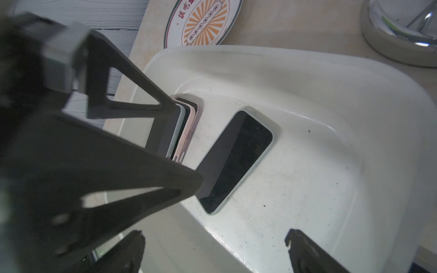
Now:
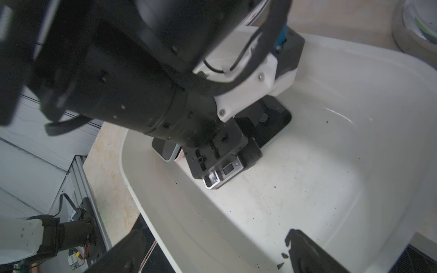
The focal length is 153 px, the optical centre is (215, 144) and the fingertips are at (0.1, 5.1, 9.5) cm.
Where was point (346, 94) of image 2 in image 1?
[324, 102]
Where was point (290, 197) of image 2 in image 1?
[281, 215]
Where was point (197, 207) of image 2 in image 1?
[188, 234]
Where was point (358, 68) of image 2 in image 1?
[328, 77]
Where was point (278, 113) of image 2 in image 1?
[259, 132]
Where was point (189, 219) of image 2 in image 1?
[180, 249]
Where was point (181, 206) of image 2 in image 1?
[172, 235]
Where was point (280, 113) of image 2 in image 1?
[261, 132]
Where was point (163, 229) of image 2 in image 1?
[148, 262]
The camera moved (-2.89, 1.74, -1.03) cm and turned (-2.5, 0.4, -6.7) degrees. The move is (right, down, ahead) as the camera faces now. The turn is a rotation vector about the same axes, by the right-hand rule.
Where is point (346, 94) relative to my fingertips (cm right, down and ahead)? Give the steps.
Same point in image 1: (324, 102)
Lens distortion: small
Without the rotation = (324, 102) rotated by (2.5, -0.4, 6.7) degrees = (328, 108)
Parallax in x = 328 - 346 = -18 px
Pixels from centre = 328 - 215 = 113 px
Depth = (focal length × move right - pixels from centre × move ahead) / parallax = (153 × (-2.89) - 113 × (-1.03)) / (-18) = (-442.17 - (-116.39)) / (-18) = -325.78 / (-18) = 18.1 cm
Right of the camera ≈ 15.4 cm
Down from the camera ≈ -5.6 cm
From the fingertips = (right, down, depth) - fingertips = (15.4, -5.6, 18.1) - (0.1, 5.1, 9.5) = (15.3, -10.7, 8.6) cm
Between the fingers? no
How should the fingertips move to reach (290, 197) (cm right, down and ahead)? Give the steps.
Same point in image 1: (281, 215)
Lens distortion: small
Without the rotation = (281, 215) rotated by (2.5, -0.4, 6.7) degrees = (270, 214)
Parallax in x = 270 - 290 = -20 px
Pixels from centre = 270 - 215 = 55 px
Depth = (focal length × move right - pixels from centre × move ahead) / parallax = (153 × (-2.89) - 55 × (-1.03)) / (-20) = (-442.17 - (-56.65)) / (-20) = -385.52 / (-20) = 19.3 cm
Right of the camera ≈ 9.4 cm
Down from the camera ≈ 6.1 cm
From the fingertips = (right, down, depth) - fingertips = (9.4, 6.1, 19.3) - (0.1, 5.1, 9.5) = (9.3, 1.0, 9.8) cm
Between the fingers? no
